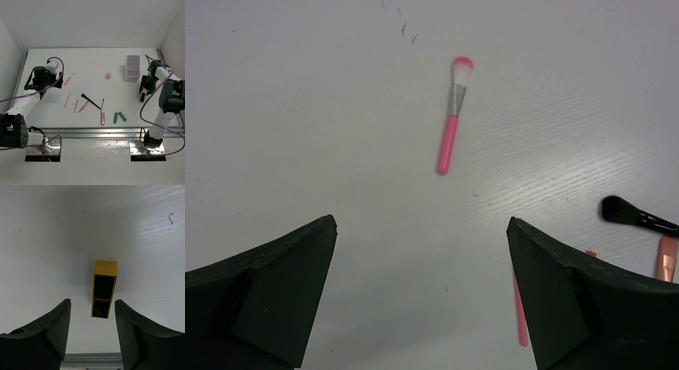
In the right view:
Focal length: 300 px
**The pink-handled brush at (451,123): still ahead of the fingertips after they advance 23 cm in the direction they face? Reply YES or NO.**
NO

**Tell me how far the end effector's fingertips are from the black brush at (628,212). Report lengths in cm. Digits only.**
22.6

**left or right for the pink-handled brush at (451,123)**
right

